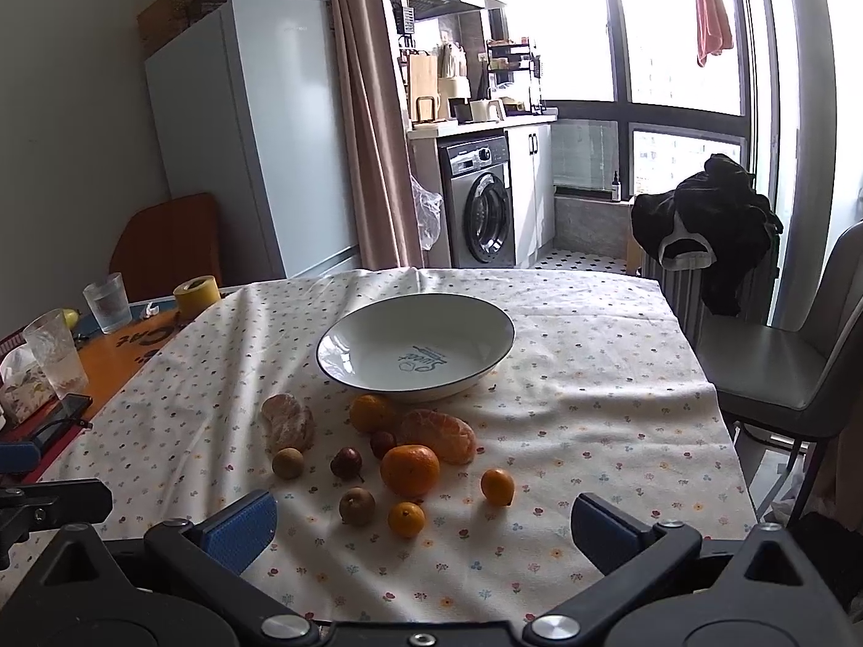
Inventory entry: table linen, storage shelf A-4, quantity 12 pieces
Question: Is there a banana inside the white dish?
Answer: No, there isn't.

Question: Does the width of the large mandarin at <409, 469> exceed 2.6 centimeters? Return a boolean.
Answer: True

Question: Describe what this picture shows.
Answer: Robot grippers face a table with a patterned cloth, where assorted fruit lies in front of a wide white dish, with a washing machine and windows in the background.

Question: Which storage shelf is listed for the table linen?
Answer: Shelf A-4

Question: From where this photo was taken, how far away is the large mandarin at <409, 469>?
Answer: 33.5 centimeters.

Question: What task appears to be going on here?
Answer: A robot seems to be getting ready to pick up fruit, probably to put it in the dish.

